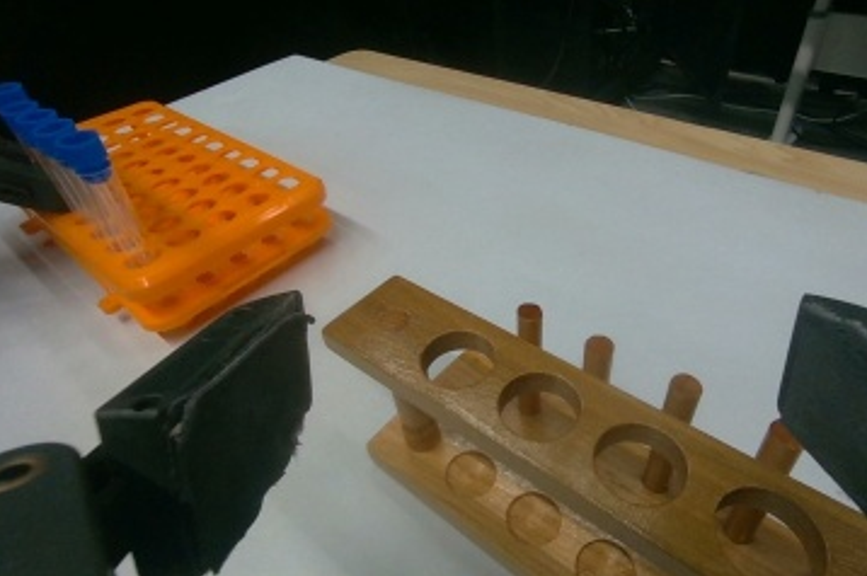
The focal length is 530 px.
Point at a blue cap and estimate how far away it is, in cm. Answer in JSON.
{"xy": [78, 146], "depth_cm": 22.4}
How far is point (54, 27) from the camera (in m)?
0.933
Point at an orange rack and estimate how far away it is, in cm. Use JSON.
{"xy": [233, 214], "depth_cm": 30.4}
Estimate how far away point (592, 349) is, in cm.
17.6
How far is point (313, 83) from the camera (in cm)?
57.8
